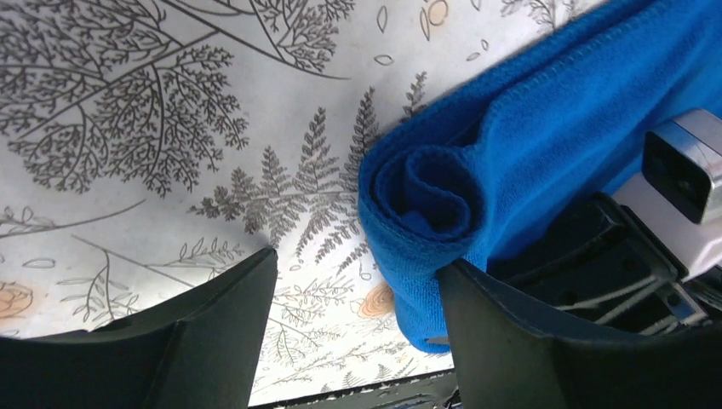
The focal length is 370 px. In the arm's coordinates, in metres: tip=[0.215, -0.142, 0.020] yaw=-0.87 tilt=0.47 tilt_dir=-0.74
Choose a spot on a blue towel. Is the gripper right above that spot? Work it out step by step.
Blue towel: pixel (524, 144)
Going straight down, the gripper lands at: (339, 228)
Error right in the picture: about 0.081 m
Error up in the picture: about 0.029 m
Picture right, in the arm's axes = (cos(yaw), sin(yaw)) = (cos(-0.87), sin(-0.87)) = (0.645, -0.764)
Picture up, in the arm's axes = (-sin(yaw), cos(yaw)) = (0.764, 0.645)
Move = error right * picture right + error up * picture up = 0.081 * (0.645, -0.764) + 0.029 * (0.764, 0.645) = (0.074, -0.043) m
Target = tip + move = (0.215, -0.142) + (0.074, -0.043) = (0.289, -0.185) m
Distance to move = sqrt(0.074^2 + (-0.043)^2) = 0.086 m
Lined up (within 0.02 m)? 0.086 >= 0.02, so no
